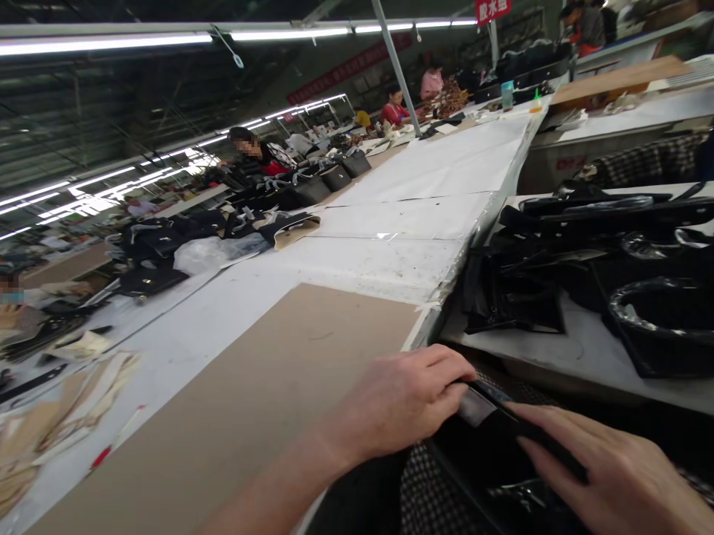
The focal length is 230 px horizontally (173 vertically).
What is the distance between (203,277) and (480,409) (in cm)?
120.6

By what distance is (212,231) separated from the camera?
128.5cm

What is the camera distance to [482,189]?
0.802m

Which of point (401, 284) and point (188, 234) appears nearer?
point (401, 284)

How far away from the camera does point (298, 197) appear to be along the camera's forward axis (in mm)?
1451

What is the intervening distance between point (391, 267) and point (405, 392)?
19.05 inches

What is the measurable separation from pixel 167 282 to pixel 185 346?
0.694 m

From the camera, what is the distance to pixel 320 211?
1.267 m

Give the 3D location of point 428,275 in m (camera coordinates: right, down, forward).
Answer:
(0.177, 0.026, 0.546)

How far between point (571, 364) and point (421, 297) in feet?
1.014

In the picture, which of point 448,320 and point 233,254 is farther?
point 233,254

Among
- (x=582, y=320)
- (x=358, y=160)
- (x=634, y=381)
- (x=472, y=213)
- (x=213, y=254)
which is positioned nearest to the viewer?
(x=634, y=381)

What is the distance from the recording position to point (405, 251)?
2.204 ft

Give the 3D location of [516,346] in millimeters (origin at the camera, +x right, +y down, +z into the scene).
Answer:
(324, 212, 432)

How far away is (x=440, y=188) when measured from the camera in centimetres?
93.3

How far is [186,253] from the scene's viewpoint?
3.495 feet

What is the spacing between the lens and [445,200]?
0.831 meters

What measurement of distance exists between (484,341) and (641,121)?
169.8 cm

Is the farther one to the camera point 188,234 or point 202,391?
point 188,234

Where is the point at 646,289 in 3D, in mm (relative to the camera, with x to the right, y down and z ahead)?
(483, 50, 323)

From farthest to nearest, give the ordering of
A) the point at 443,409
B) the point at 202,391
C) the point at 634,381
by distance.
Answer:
the point at 202,391 > the point at 634,381 > the point at 443,409

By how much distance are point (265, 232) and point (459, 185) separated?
2.836 feet

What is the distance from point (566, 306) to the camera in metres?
0.444
